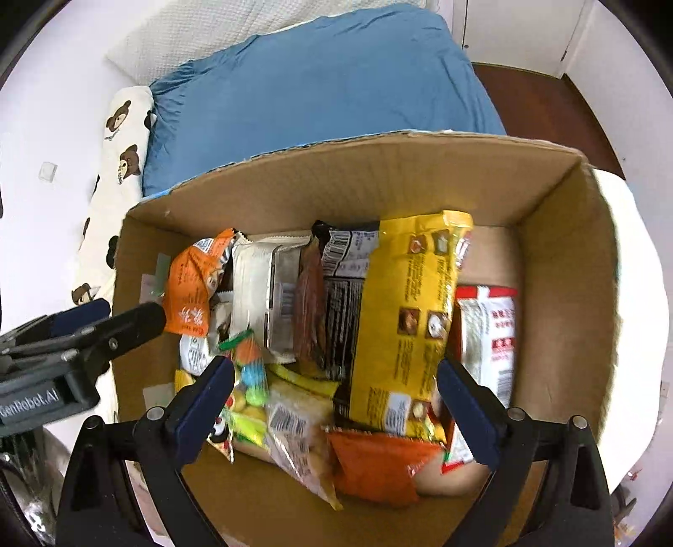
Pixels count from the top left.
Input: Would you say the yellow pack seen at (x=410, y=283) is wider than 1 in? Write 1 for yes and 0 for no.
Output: 1
